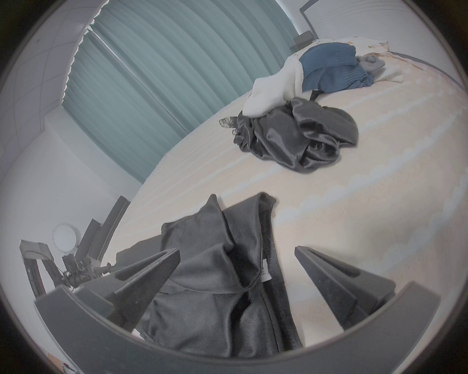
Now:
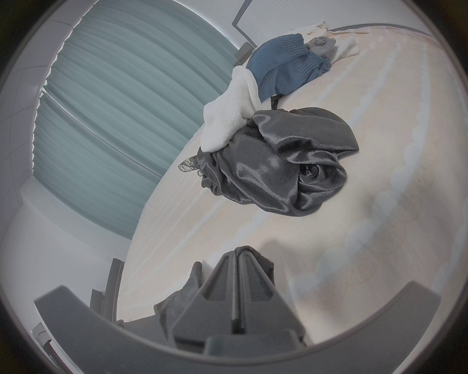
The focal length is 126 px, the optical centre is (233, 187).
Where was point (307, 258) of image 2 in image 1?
[296, 198]
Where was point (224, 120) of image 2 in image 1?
[268, 95]
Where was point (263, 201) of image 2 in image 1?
[279, 157]
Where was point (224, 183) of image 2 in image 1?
[253, 142]
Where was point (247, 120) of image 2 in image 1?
[286, 101]
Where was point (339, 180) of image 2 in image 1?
[333, 156]
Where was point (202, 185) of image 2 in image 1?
[234, 141]
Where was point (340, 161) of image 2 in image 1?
[340, 148]
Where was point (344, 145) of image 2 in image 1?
[345, 136]
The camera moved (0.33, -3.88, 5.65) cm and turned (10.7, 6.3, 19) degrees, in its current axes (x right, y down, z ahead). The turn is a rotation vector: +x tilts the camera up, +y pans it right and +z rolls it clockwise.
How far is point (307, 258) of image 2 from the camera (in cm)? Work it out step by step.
Same point in image 1: (296, 198)
Lens distortion: too large to triangulate
Estimated depth ≈ 8.1 cm
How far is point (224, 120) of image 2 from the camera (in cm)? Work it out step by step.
Same point in image 1: (268, 95)
Lens distortion: too large to triangulate
Estimated depth ≈ 18.2 cm
